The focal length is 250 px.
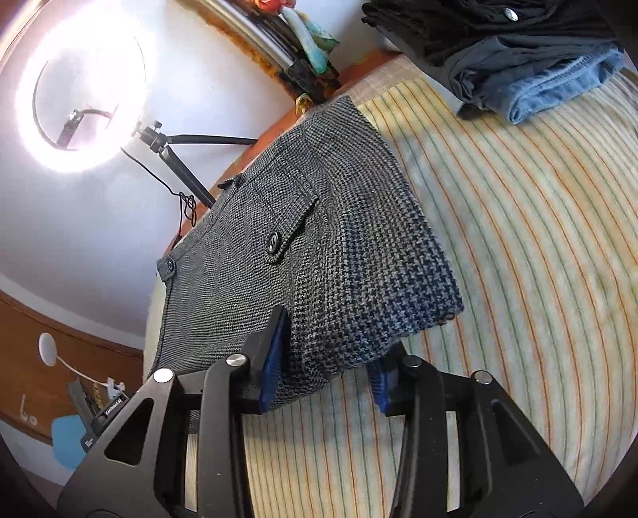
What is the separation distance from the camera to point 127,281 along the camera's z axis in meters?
0.723

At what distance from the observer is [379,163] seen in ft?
0.398

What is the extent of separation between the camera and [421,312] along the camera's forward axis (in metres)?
0.076

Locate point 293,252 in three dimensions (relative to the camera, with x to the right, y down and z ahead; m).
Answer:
(-0.016, 0.000, 0.164)

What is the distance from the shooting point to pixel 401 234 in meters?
0.089

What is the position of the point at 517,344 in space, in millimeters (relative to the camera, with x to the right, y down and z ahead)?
(81, 38, 71)

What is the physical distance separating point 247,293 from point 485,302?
0.527ft

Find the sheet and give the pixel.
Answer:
[538,279]

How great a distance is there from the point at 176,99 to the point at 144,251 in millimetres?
485

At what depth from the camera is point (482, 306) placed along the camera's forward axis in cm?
8.8

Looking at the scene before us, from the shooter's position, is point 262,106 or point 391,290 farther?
point 262,106

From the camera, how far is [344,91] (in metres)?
0.238

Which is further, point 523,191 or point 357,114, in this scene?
point 357,114

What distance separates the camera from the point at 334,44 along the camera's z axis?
24.1 centimetres

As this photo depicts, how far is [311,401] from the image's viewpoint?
0.126 m

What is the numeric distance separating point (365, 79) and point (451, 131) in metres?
0.155

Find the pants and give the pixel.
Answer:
(319, 255)

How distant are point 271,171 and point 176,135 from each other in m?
0.239

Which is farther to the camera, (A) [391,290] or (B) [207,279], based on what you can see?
(B) [207,279]
